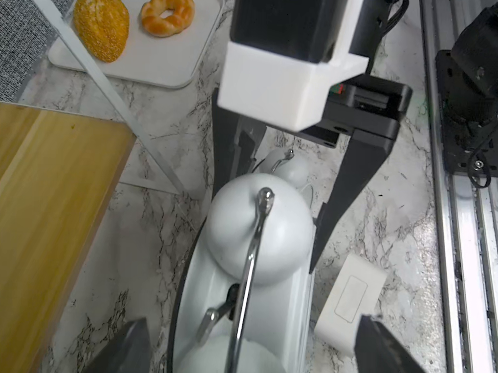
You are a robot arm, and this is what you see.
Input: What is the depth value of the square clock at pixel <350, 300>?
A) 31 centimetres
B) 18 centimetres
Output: A)
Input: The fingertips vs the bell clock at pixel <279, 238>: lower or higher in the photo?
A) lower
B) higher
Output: A)
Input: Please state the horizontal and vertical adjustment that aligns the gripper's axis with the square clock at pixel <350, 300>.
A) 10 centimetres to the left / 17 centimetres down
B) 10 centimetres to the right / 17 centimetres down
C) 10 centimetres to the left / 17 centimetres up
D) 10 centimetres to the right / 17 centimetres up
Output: B)
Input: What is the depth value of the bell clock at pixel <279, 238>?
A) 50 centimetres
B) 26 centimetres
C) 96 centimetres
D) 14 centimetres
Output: D)
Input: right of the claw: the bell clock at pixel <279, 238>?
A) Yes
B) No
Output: A)
